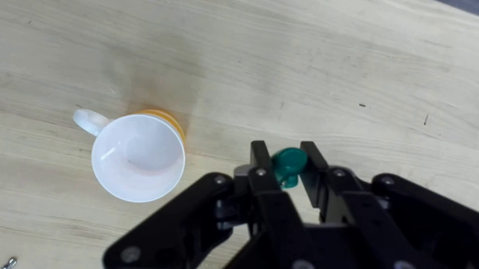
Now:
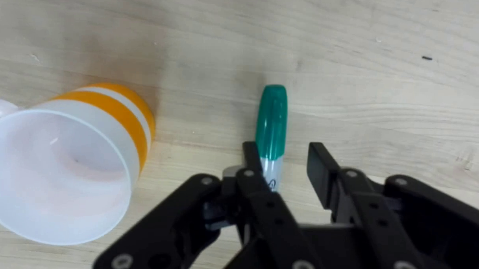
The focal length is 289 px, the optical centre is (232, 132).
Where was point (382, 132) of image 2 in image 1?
[338, 153]
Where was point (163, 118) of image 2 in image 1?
[191, 136]
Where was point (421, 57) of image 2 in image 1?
[359, 104]
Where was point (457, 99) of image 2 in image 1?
[385, 133]
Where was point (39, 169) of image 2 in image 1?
[119, 157]
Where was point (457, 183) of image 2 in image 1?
hidden
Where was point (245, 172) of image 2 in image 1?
on the gripper
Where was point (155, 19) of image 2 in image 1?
[193, 71]
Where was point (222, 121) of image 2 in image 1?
[230, 140]
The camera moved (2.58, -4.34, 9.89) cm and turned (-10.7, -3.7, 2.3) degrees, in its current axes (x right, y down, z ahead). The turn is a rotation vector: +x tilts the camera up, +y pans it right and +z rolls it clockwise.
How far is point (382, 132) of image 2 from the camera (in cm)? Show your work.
Same point in image 1: (338, 153)
Lens distortion: small
With the camera's turn undone = (338, 153) rotated by (10.7, 3.7, -2.3) degrees = (360, 94)
Disparity in y = 94 − 132 = -38 px
Pixels from centre = 94 − 132 = -38 px
Depth = (focal length × move down − pixels from centre × move ahead) / disparity = (289 × (-4.34) − (-38) × 9.89) / (-38) = (-1254.26 − (-375.82)) / (-38) = -878.44 / (-38) = 23.1 cm
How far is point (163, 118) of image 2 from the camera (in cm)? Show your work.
Same point in image 1: (191, 136)
Lens distortion: small
With the camera's turn undone = (191, 136) rotated by (10.7, 3.7, -2.3) degrees = (209, 83)
Disparity in x = 209 − 163 = 46 px
Pixels from centre = 209 − 232 = -23 px
Depth = (focal length × move right − pixels from centre × move ahead) / disparity = (289 × 2.58 − (-23) × 9.89) / 46 = (745.62 − (-227.47)) / 46 = 973.09 / 46 = 21.2 cm
